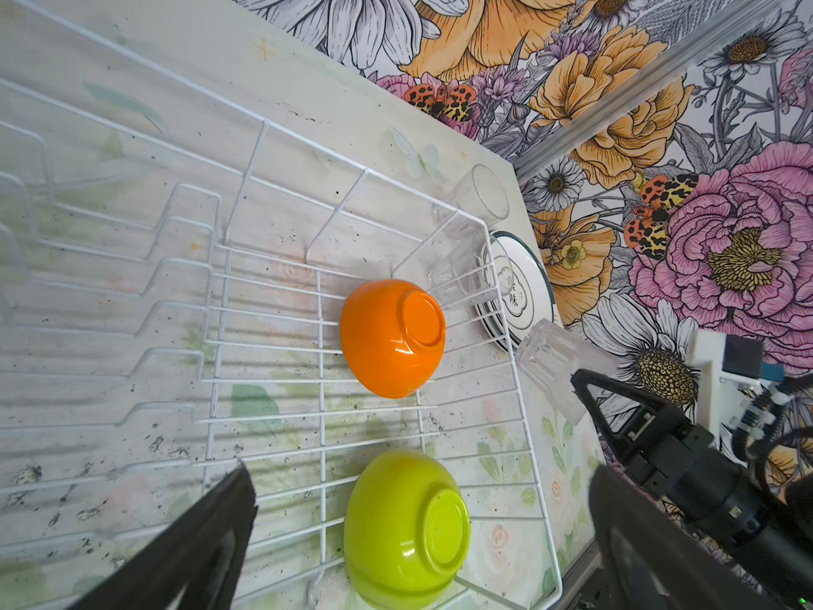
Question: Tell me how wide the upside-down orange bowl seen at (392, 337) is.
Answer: About 9.9 cm

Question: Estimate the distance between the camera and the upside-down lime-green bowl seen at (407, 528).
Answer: About 25.2 cm

